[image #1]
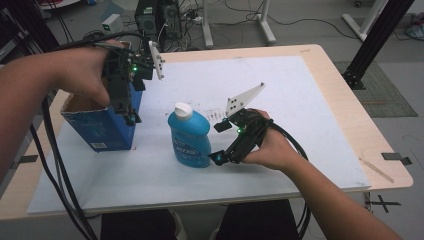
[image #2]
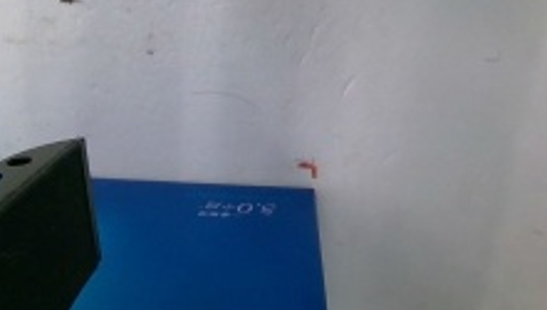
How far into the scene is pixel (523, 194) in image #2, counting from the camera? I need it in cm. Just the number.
26.8
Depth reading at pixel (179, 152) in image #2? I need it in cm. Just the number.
26.5
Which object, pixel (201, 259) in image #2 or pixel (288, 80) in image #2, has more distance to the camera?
pixel (288, 80) in image #2
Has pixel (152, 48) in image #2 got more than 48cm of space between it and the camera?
No
